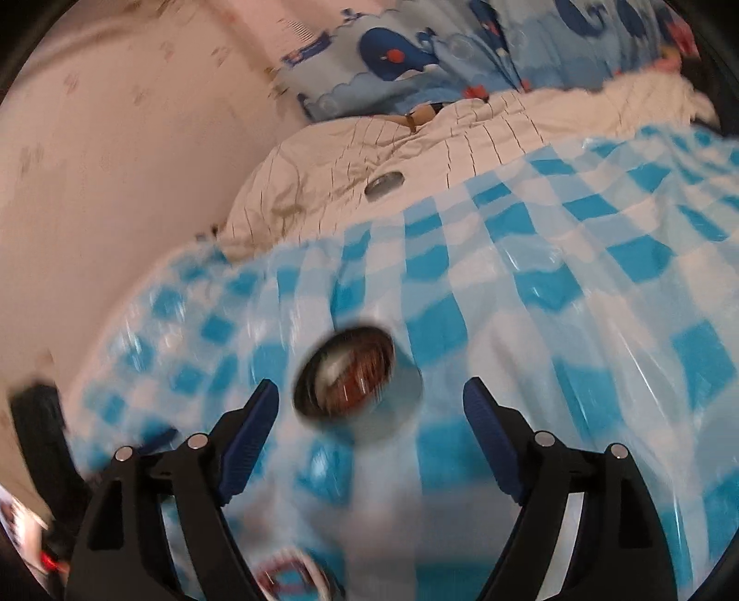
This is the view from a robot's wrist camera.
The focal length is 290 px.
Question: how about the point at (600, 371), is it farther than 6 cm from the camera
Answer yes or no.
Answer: yes

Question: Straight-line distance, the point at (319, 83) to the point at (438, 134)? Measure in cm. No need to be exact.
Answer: 51

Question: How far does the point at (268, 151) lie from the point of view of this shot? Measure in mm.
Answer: 1075

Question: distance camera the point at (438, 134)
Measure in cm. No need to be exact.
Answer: 65

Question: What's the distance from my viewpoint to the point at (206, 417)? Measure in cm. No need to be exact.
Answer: 32

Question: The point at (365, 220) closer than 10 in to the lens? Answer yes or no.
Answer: no

